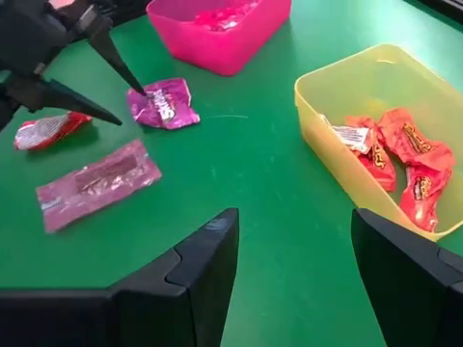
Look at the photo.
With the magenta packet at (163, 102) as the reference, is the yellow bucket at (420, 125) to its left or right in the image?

right

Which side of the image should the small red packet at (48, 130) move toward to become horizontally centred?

right

